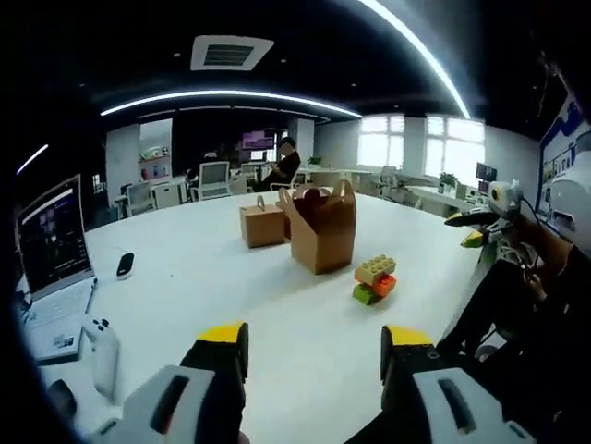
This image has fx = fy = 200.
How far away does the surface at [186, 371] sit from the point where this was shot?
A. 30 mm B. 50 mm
B

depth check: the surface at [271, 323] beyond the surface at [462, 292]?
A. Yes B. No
B

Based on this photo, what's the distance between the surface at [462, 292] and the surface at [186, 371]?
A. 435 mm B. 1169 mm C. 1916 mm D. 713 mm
A

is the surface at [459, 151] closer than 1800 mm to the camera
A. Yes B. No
B

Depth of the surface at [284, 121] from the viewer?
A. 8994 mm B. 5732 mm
B

